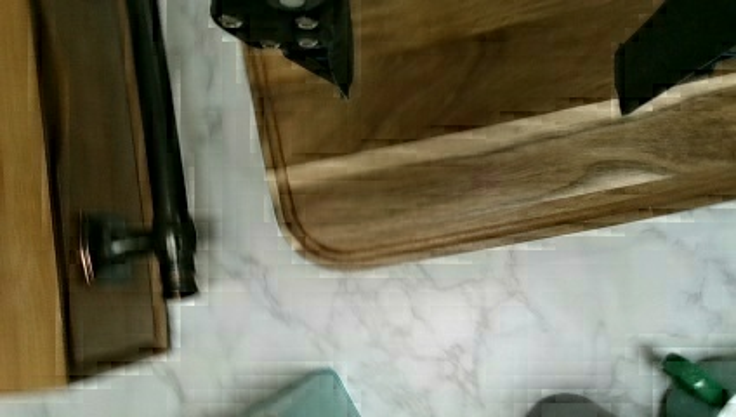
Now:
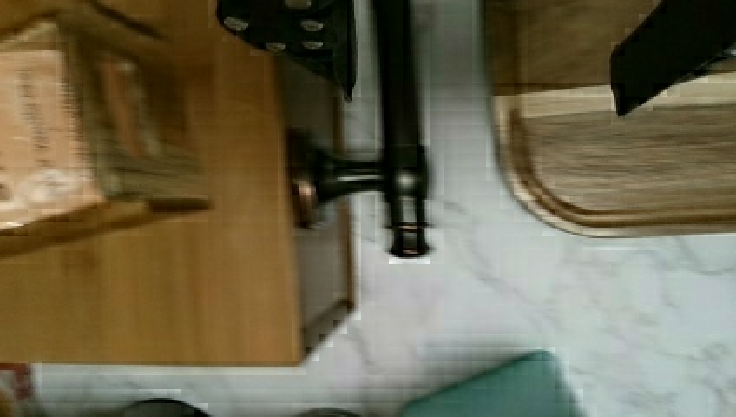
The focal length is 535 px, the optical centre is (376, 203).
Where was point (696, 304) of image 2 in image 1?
[436, 316]
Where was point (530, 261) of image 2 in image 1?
[310, 295]
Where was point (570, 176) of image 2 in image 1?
[327, 225]
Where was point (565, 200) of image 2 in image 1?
[326, 244]
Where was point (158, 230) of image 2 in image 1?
out of view
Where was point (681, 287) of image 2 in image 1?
[423, 303]
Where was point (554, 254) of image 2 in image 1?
[328, 288]
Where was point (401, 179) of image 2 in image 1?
[169, 237]
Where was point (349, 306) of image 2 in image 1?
[157, 349]
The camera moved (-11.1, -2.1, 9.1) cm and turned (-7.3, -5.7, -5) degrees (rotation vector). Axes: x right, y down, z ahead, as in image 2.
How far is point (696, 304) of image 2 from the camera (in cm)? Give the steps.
In image 1: (436, 316)
Lens distortion: small
Corrected for the turn = (436, 316) rotated by (7.3, 5.7, 5) degrees = (482, 255)
Shift in x = 482 - 696 = -214 px
Pixels from centre = 482 - 376 = 106 px
Depth = (focal length * move right - pixels from centre * move ahead) / shift = (535 * (-11.1) - 106 * 9.1) / (-214) = (-5938.5 - 964.6) / (-214) = -6903.1 / (-214) = 32.3 cm
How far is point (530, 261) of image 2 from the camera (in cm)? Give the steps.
In image 1: (310, 295)
Lens distortion: small
Corrected for the turn = (310, 295) rotated by (7.3, 5.7, 5) degrees = (359, 222)
Shift in x = 359 - 530 = -171 px
Pixels from centre = 359 - 376 = -17 px
Depth = (focal length * move right - pixels from centre * move ahead) / shift = (535 * (-11.1) - (-17) * 9.1) / (-171) = (-5938.5 - (-154.7)) / (-171) = -5783.8 / (-171) = 33.8 cm
